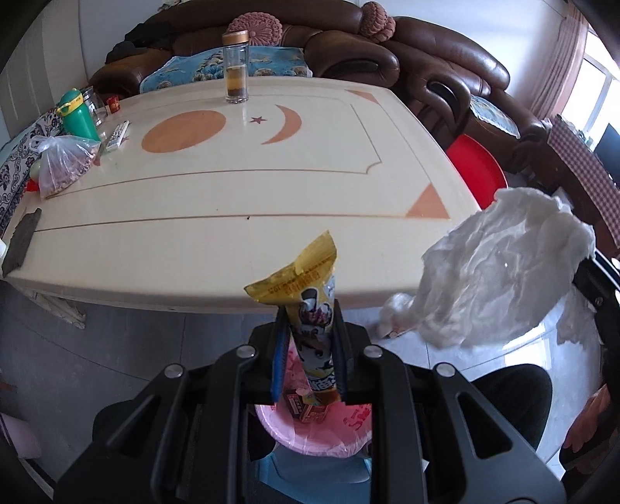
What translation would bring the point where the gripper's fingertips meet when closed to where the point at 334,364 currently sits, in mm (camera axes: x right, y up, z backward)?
(10, -13, 40)

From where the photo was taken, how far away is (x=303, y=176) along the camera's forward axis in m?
0.38

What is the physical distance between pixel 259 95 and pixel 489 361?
4.067 feet

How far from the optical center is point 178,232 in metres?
0.30

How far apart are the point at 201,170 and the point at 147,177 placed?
4.52 inches

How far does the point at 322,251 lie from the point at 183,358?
28.82 inches

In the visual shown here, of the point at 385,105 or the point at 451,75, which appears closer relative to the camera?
the point at 385,105

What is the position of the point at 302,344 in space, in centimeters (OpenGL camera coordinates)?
(-0.3, -4.3, -10.3)

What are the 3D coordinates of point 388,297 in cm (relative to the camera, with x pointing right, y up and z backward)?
(10.4, -6.4, -30.0)

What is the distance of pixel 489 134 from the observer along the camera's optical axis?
115.5 cm

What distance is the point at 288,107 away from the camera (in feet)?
1.73

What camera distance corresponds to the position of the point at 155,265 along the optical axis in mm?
268

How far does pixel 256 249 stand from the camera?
11.75 inches

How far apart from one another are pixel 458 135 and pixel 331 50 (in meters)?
0.99

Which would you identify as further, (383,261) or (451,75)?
(451,75)

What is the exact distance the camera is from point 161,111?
505 mm

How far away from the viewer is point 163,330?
64.1 cm

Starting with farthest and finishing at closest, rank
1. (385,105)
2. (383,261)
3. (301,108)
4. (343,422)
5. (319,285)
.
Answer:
(385,105)
(301,108)
(343,422)
(383,261)
(319,285)

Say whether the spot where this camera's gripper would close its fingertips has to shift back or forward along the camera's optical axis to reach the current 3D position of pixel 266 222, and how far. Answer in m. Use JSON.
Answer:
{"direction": "forward", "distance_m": 0.192}

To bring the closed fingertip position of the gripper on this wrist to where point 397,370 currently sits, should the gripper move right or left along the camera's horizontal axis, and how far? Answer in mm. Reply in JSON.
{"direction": "right", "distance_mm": 29}

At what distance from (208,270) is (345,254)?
17.6 cm

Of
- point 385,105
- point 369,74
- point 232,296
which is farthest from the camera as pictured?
point 369,74

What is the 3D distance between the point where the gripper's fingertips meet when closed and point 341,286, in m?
0.16

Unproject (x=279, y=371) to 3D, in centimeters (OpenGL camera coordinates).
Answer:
(-1.1, -4.3, -7.6)

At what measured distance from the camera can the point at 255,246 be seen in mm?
301

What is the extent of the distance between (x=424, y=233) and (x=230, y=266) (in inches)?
11.45

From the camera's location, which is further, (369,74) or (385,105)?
(369,74)
